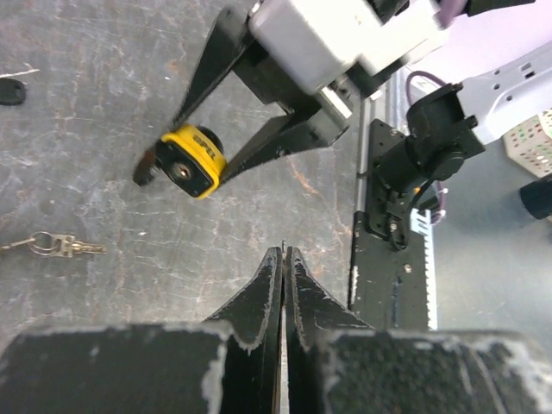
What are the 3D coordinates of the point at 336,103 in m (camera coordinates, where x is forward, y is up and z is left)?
(0.213, 0.059, -0.035)

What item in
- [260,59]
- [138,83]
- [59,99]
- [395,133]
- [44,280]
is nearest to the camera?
[260,59]

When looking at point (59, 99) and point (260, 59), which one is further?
point (59, 99)

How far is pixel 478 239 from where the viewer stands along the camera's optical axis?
1.855ft

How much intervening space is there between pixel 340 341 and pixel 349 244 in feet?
1.378

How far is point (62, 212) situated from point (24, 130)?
0.083 metres

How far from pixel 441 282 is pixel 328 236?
0.588 feet

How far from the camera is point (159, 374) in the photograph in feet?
0.102

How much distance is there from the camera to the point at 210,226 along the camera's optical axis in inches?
14.56

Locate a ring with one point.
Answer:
(35, 249)

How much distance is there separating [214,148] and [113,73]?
0.190 meters

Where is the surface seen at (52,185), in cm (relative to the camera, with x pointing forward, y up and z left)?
(31.8, 1.8, 18.8)

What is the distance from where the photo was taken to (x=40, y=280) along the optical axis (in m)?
0.285

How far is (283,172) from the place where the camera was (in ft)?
1.453

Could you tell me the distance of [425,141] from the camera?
1.357 feet

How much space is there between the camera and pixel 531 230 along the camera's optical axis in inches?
25.66

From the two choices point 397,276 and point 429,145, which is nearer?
point 429,145

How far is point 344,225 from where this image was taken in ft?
1.485
